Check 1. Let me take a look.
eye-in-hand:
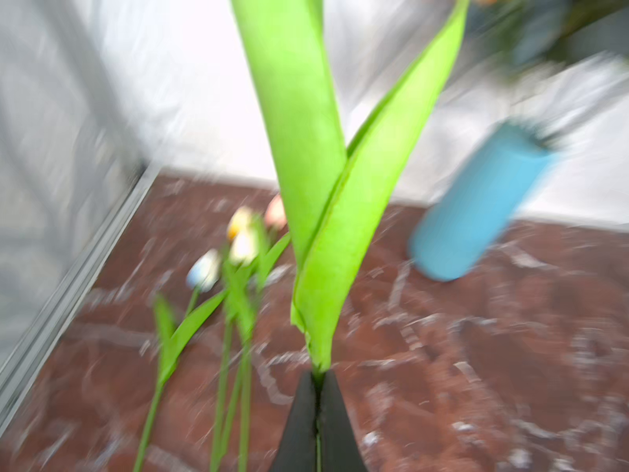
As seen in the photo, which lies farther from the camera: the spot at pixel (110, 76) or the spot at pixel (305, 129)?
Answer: The spot at pixel (110, 76).
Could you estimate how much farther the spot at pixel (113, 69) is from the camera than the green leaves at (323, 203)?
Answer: 13.4 inches.
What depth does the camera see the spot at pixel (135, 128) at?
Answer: 19.1 inches.
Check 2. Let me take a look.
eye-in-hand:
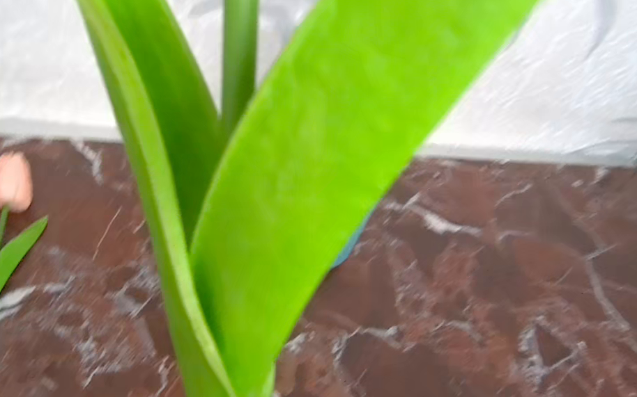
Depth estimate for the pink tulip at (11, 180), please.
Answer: 14.0 inches.
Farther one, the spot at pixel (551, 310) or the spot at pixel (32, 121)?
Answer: The spot at pixel (551, 310).
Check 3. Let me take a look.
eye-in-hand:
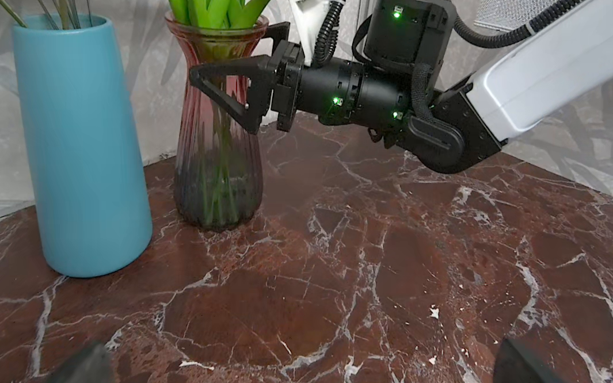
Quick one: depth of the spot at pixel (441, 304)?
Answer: 15.8 inches.
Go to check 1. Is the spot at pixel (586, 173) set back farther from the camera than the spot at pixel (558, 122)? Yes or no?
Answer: Yes.
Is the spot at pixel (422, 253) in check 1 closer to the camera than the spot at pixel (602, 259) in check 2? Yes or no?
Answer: Yes.
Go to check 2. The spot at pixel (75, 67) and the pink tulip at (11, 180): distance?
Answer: 5.7 inches.
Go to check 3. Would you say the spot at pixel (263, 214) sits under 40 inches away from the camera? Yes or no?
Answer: Yes.
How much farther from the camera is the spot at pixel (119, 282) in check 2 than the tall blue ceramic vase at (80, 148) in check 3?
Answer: 2.6 inches.
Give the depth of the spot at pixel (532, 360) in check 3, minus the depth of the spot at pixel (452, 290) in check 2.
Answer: -16.8 inches.
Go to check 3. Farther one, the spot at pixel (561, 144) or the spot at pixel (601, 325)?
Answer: The spot at pixel (561, 144).
